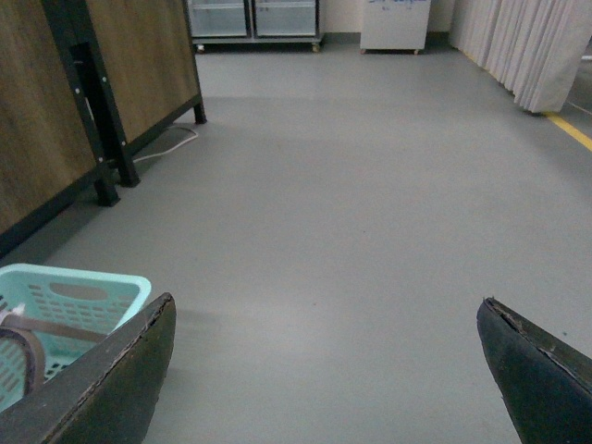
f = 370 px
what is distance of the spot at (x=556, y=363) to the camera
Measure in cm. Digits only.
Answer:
7.3
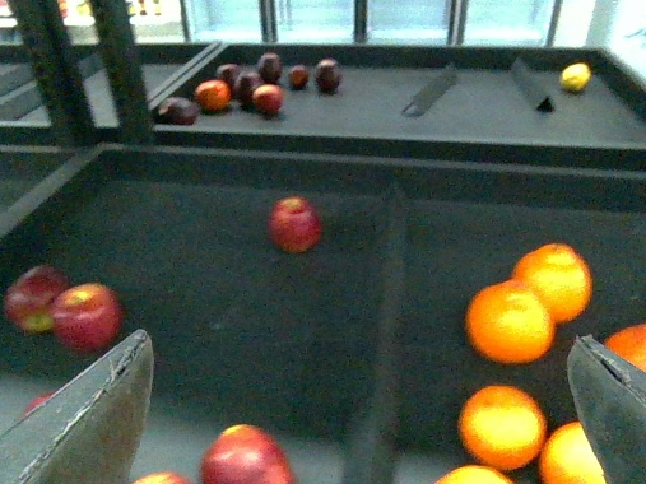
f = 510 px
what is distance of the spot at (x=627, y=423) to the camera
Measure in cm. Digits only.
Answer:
8.4
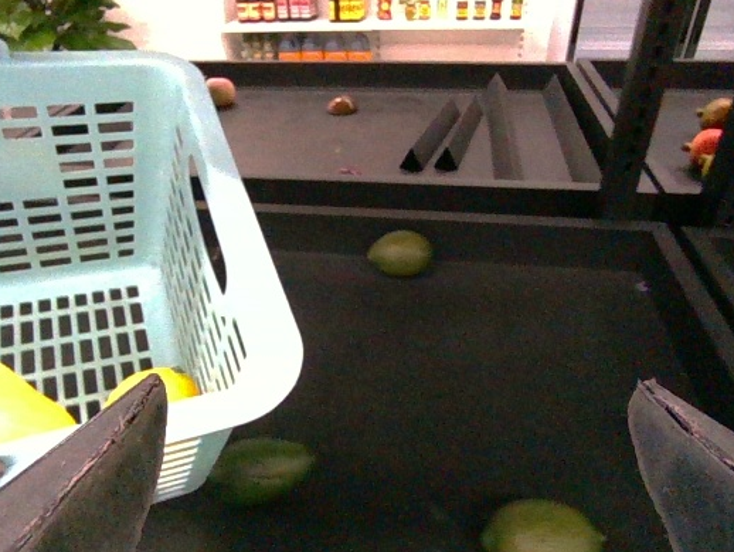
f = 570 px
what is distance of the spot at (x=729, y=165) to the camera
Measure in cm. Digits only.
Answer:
79.3
